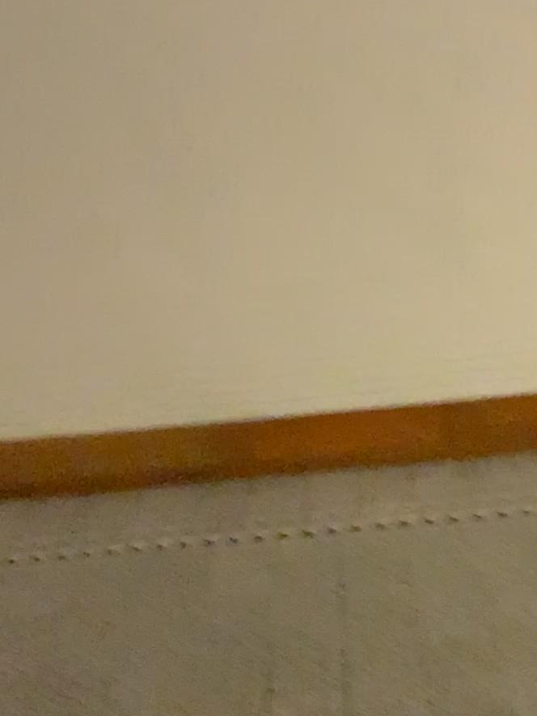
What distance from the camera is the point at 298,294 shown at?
4622 millimetres

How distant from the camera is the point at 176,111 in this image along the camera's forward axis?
14.7 ft

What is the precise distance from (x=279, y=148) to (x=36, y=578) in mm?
1657

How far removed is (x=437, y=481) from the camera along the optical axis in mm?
4588

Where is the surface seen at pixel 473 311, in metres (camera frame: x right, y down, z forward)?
(0.74, -0.17, 4.61)

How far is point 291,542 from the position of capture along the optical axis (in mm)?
4190

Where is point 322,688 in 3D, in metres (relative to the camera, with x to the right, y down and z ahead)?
(0.13, 0.83, 3.20)

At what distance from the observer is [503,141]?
14.6 ft

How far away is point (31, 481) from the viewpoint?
4.82m

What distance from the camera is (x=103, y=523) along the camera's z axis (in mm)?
4556

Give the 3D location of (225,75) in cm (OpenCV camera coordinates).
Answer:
(-14, -94, 445)

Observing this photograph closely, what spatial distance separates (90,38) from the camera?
4.44 metres

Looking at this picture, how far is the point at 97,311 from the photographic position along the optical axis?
4.66 metres
